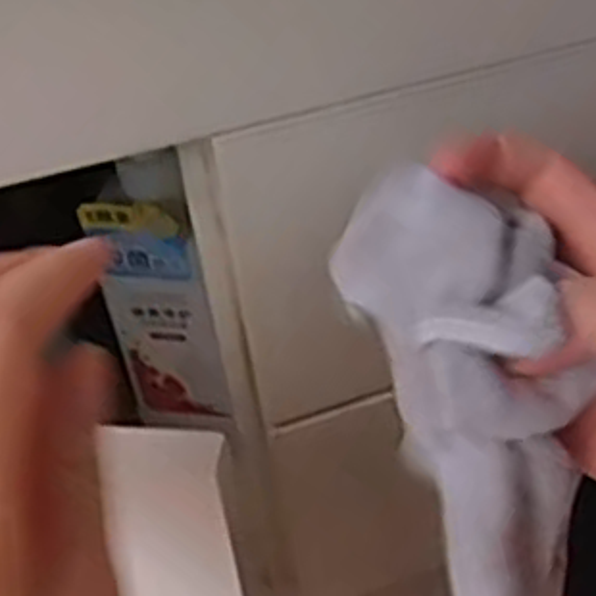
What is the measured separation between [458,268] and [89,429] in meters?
0.110

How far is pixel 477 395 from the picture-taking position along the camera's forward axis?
29.9 cm

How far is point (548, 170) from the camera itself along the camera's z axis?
337 millimetres

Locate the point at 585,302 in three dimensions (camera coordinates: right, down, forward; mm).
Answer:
(79, 1, 295)

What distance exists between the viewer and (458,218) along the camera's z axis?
31.8 cm

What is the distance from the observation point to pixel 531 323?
0.940 feet

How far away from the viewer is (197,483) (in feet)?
1.116

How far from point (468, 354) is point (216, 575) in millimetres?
125

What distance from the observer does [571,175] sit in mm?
336

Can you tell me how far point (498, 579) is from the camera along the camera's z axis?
0.307 m

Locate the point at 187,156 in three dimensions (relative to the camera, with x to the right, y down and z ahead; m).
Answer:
(-0.046, -0.060, 0.458)

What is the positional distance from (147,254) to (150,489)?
0.296m

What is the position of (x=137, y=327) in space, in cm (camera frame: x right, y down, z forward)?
(-9.7, 1.7, 67.5)

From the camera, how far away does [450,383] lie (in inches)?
11.68

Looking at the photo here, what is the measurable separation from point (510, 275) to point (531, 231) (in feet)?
0.097

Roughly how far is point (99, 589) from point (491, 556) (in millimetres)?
117

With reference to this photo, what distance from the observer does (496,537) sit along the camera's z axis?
30.8 cm
